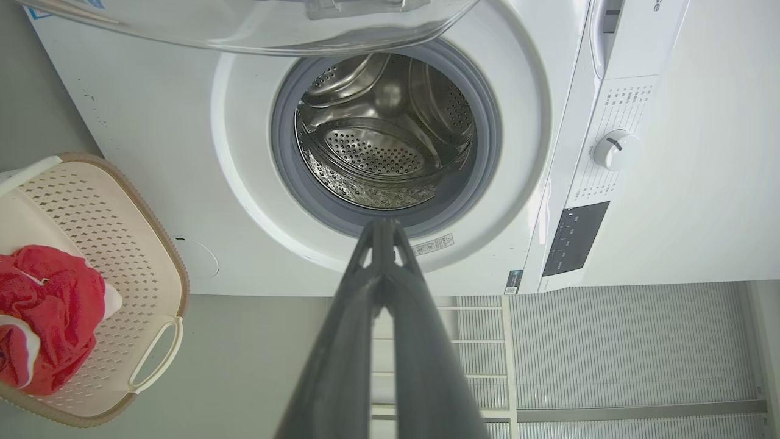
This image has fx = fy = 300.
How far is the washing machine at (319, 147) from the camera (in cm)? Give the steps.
True size: about 81.5 cm
Edges: (100, 147), (640, 147)
Apparent size = 640 - 100 = 540 px
Depth = focal length * true size / apparent size = 300 * 81.5 / 540 = 45.3 cm
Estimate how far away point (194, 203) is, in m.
0.51
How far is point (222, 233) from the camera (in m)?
0.54
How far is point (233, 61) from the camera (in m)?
0.39
